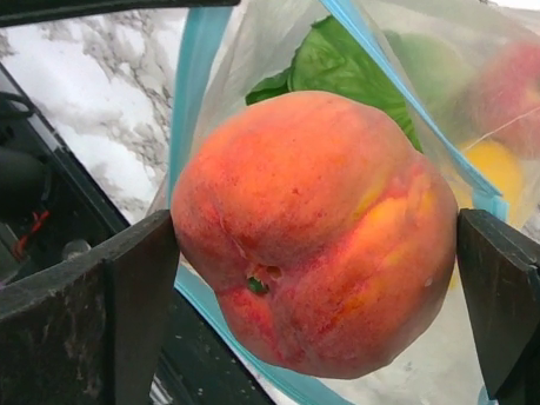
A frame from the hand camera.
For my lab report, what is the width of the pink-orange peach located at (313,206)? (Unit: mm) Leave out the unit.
67
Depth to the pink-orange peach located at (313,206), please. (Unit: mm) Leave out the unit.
117
